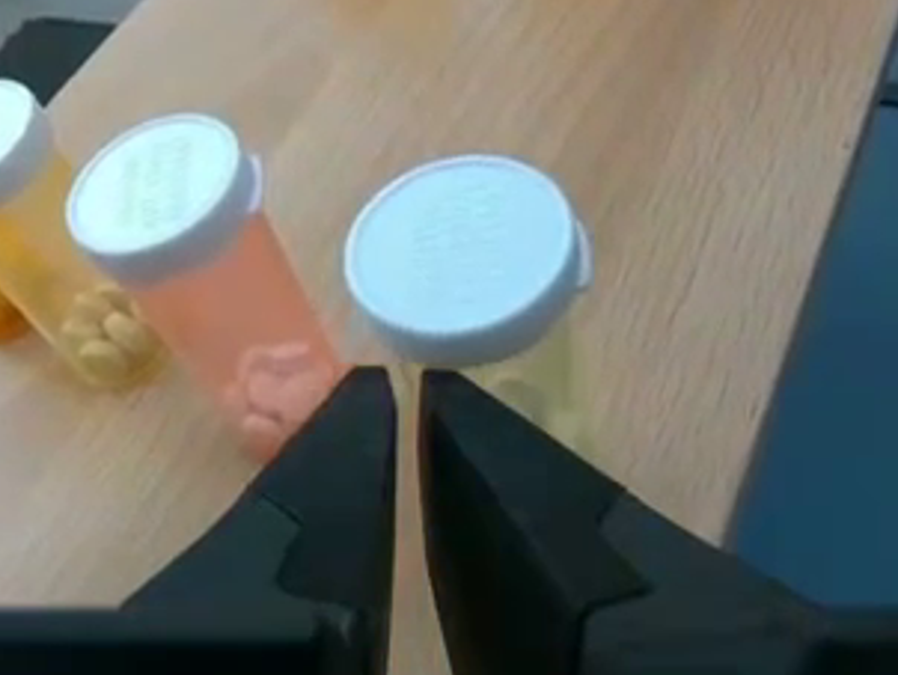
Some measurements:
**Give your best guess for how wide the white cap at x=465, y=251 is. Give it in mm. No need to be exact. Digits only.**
26

